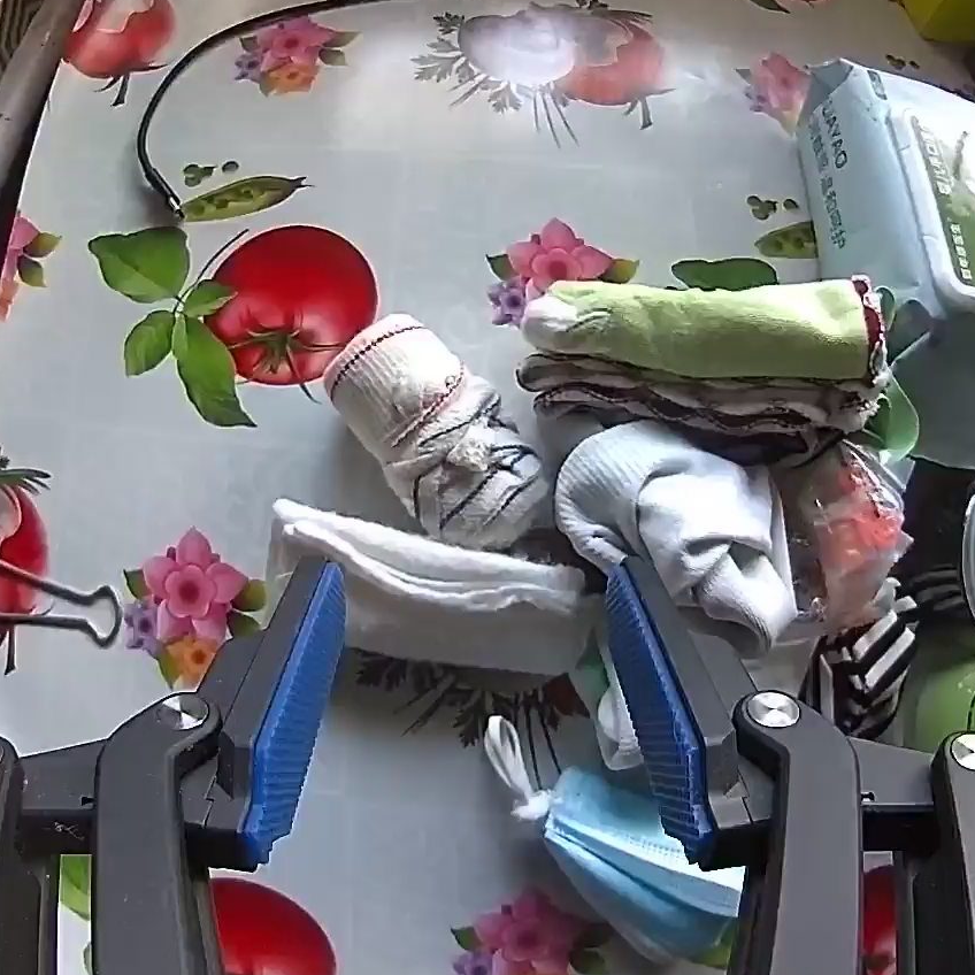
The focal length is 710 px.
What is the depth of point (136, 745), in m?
0.069
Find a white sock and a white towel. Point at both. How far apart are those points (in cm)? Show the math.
White sock: at (463, 473), depth ≈ 21.2 cm
White towel: at (419, 597), depth ≈ 20.6 cm
Gap in the image plane ≈ 4.0 cm
Depth gap = 21.2 - 20.6 = 0.6 cm
Straight-line distance = √(gap in the image plane² + depth gap²) = √(4.0² + 0.6²) = 4.0 cm
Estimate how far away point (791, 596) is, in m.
0.185
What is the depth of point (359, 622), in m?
0.211
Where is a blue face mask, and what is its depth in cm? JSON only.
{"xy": [604, 835], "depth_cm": 18.8}
